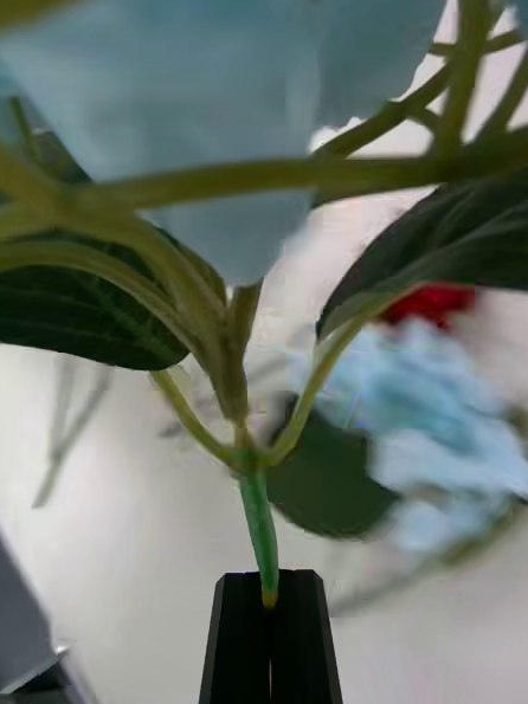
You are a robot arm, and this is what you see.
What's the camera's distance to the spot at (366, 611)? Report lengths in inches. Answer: 12.5 in.
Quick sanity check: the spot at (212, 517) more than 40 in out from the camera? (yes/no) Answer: No.
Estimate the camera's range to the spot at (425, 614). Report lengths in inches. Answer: 11.8 in.
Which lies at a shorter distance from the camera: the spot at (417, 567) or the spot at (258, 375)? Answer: The spot at (417, 567).
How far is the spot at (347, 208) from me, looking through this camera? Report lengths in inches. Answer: 15.9 in.
